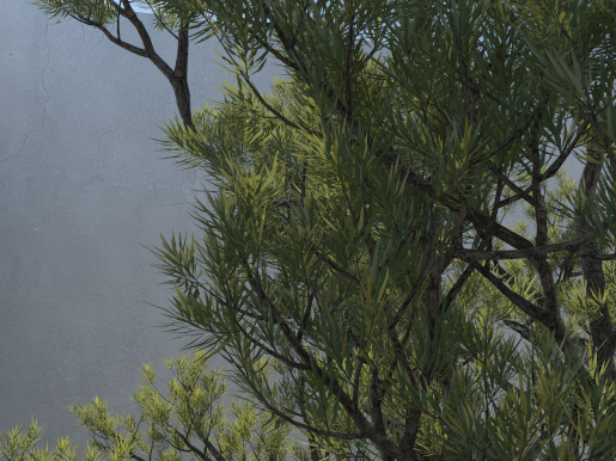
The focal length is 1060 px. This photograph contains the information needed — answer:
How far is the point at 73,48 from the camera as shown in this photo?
14.9 feet

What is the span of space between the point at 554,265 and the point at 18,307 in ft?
8.02

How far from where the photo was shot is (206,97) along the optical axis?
468 cm

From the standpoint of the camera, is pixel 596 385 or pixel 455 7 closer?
pixel 455 7

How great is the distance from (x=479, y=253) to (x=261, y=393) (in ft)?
0.55

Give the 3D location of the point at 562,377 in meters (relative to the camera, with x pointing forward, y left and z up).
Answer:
(0.65, -0.16, -0.09)

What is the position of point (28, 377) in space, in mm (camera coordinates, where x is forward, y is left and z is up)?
(4250, 1141, -598)

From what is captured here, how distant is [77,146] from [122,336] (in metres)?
0.81

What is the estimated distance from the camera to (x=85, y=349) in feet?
14.3

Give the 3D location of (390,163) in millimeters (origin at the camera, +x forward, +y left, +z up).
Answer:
(677, -52, 42)

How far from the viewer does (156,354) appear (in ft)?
14.6

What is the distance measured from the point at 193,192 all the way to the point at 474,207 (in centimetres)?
394

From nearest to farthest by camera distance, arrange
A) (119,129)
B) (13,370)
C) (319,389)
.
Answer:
(319,389) < (13,370) < (119,129)

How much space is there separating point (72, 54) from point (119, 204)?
0.65 meters

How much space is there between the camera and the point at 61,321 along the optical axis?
14.2 feet

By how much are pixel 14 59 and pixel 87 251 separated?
834mm

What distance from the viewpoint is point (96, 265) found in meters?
4.41

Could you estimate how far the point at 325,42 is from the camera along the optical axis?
0.66m

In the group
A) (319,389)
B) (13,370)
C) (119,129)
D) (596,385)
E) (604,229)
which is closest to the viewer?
(604,229)

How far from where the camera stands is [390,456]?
685mm

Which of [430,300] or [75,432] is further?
[75,432]

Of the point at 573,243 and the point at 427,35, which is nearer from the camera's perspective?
the point at 573,243

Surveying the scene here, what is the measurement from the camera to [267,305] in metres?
0.64
